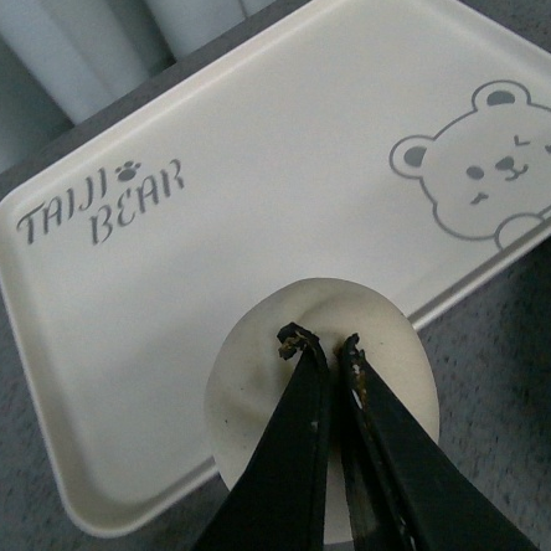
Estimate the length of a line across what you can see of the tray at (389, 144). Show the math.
Actual size ≈ 37.7 cm
Opposite edges: (31, 391), (523, 40)
Apparent size = √((523 − 31)² + (391 − 40)²) = 604 px
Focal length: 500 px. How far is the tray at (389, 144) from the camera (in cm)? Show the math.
Depth = focal length × actual size ÷ apparent size = 500 × 37.7 ÷ 604 = 31.2 cm
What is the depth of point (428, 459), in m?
0.069
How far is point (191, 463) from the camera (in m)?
0.247
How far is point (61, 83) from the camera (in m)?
0.378
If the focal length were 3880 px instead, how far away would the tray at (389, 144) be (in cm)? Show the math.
Depth = focal length × actual size ÷ apparent size = 3880 × 37.7 ÷ 604 = 242.2 cm
